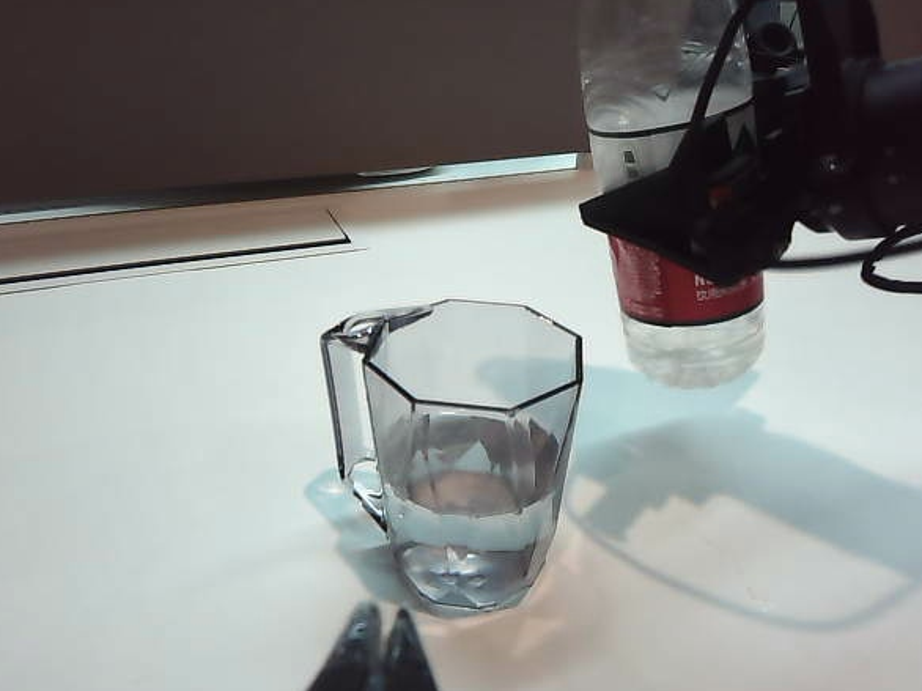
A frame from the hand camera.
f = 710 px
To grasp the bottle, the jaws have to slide right.
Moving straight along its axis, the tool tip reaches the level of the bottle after 9.4 inches.
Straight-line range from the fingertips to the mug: 5.9 inches.
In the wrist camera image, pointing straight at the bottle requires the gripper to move up.
